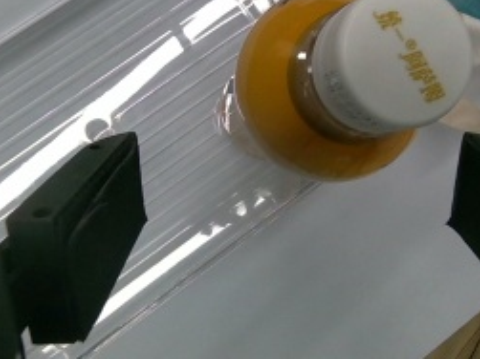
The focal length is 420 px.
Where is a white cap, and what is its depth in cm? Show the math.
Pixel: (392, 60)
Edge pixels: (312, 73), (469, 42)
Size in pixels = sqrt((469 - 312)**2 + (73 - 42)**2) = 160 px
Physical size ~ 3.2 cm
Depth = focal length * physical size / size in pixels = 420 * 3.2 / 160 = 8.4 cm
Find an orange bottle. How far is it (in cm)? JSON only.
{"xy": [356, 63], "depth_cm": 8.1}
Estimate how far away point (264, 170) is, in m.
0.249
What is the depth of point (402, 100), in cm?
8.2
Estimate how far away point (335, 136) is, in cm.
10.5
